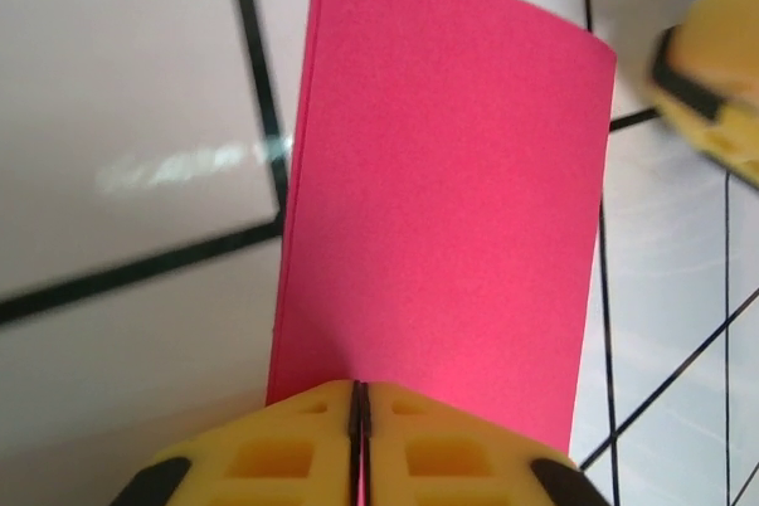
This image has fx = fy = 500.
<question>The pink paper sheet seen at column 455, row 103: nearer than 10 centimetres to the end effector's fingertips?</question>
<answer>Yes</answer>
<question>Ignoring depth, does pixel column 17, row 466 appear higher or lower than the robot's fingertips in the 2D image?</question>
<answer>Lower</answer>
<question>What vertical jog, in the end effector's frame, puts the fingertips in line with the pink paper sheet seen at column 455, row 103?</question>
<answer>Up by 4.8 centimetres</answer>
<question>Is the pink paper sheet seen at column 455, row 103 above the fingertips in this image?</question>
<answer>Yes</answer>
